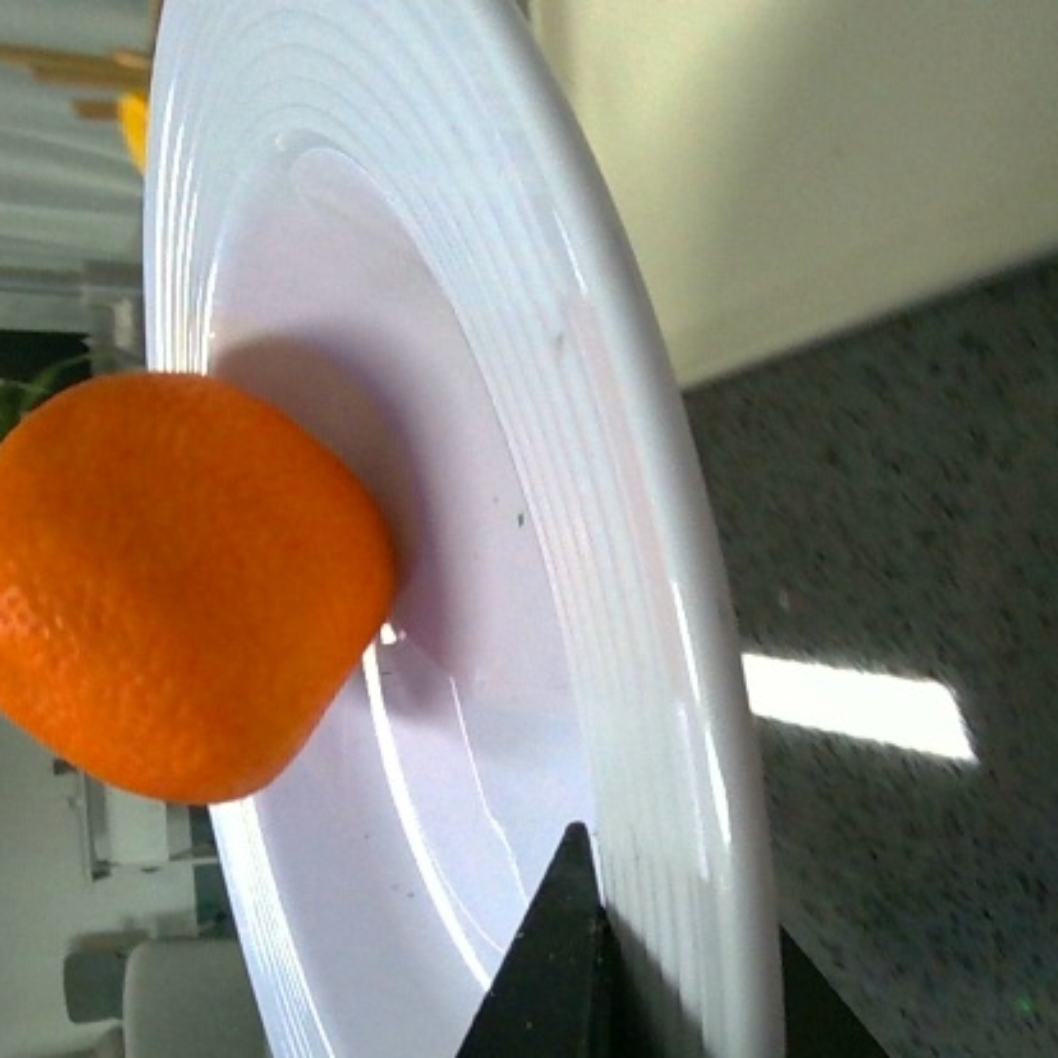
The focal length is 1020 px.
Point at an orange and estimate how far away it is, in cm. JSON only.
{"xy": [162, 581], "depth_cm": 14.8}
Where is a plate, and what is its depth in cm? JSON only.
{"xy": [571, 573], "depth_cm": 7.8}
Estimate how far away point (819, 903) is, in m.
0.25
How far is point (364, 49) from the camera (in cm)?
9.7
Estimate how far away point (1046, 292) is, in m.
0.18
